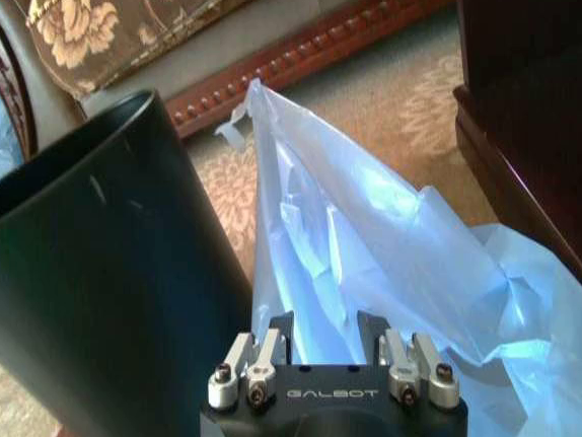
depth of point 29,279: 233 millimetres
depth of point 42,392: 279 millimetres
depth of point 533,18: 406 millimetres
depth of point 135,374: 282 millimetres
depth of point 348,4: 746 millimetres
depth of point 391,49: 871 millimetres
